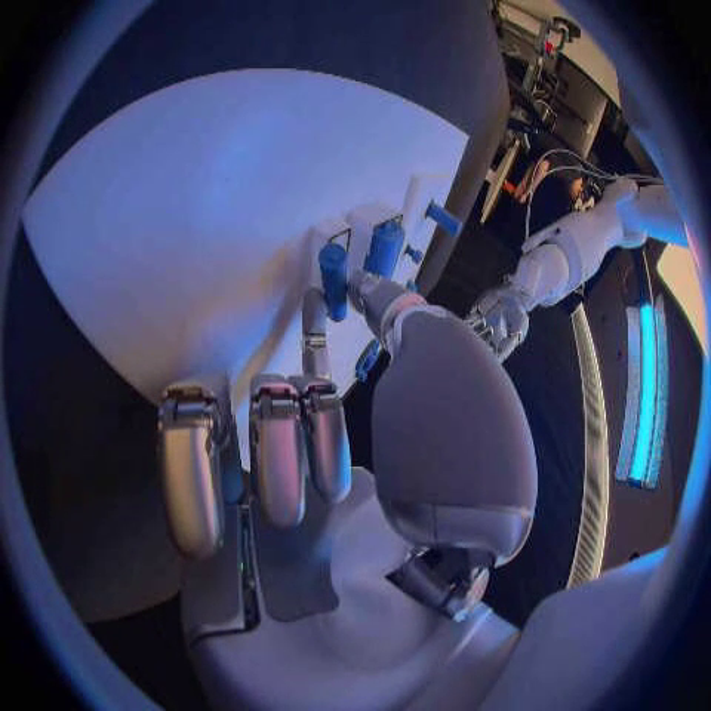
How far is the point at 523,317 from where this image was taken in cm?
28.9

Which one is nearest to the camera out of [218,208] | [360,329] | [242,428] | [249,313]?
[218,208]

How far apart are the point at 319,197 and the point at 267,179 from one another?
3.4 centimetres

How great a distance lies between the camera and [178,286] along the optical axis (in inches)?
2.42

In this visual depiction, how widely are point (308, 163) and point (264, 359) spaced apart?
0.103 meters

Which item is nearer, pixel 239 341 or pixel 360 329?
pixel 239 341

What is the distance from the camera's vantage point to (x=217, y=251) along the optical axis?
6.9 cm

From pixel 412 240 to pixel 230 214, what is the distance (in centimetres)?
21.4

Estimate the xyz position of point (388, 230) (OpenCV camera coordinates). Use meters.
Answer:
(0.026, -0.068, 0.127)

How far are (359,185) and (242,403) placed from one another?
0.149 metres

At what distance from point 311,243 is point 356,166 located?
0.048 meters

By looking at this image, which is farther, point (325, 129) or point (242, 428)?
point (242, 428)

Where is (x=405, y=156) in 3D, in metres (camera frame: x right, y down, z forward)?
(0.043, -0.127, 0.128)

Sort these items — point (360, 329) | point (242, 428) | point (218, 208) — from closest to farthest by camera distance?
point (218, 208) < point (242, 428) < point (360, 329)

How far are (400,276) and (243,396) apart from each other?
0.745 ft

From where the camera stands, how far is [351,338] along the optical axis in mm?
258

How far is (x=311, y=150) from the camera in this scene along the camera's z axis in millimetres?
76

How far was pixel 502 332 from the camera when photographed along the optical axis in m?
0.307

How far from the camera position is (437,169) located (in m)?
0.180

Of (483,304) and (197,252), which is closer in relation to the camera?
(197,252)

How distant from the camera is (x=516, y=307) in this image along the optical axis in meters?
0.300

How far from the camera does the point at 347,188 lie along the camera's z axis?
0.354ft

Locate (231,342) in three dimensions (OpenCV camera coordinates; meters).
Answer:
(-0.067, -0.005, 0.101)
